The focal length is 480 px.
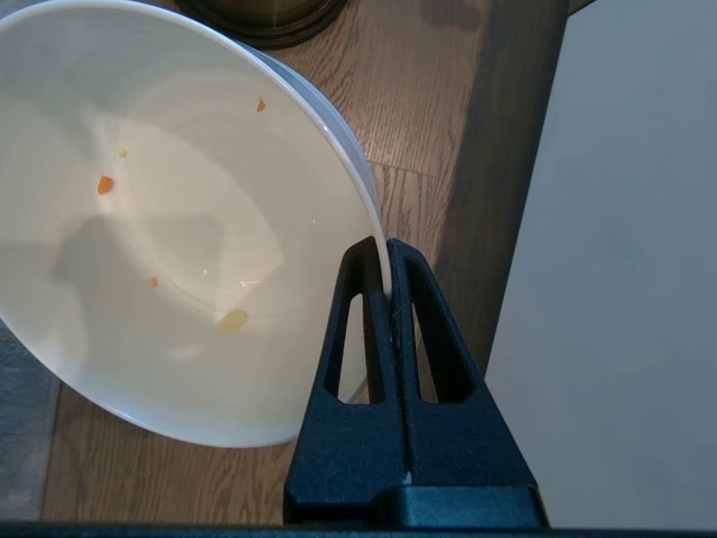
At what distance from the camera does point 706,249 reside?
1.007 ft

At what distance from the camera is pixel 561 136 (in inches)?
19.11

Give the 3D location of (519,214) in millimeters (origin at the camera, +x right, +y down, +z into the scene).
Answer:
(215, -73, 650)

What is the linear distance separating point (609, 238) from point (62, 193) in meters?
0.384

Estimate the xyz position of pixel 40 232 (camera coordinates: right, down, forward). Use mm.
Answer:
(-100, -11, 147)

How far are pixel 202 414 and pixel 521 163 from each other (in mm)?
580

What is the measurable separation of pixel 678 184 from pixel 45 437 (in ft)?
2.224

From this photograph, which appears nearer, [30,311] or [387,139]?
[30,311]

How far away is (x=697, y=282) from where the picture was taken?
1.013 ft

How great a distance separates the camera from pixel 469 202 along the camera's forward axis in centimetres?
63.5

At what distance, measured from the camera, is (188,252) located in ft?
0.584

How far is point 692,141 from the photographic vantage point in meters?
0.330

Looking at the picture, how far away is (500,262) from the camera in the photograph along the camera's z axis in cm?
65.3

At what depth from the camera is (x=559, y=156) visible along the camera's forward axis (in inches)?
18.97

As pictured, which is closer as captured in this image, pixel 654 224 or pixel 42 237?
pixel 42 237

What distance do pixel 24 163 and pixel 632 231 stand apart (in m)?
0.385

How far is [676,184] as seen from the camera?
0.338 meters

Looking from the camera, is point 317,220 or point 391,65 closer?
point 317,220

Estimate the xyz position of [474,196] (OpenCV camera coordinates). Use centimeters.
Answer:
(15.2, -9.6, 63.5)

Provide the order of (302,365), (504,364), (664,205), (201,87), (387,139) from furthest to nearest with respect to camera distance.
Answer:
(387,139), (504,364), (664,205), (302,365), (201,87)

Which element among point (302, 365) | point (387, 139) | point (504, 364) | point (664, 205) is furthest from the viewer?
point (387, 139)

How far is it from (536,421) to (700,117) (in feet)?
0.903

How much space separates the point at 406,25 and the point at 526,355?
415mm
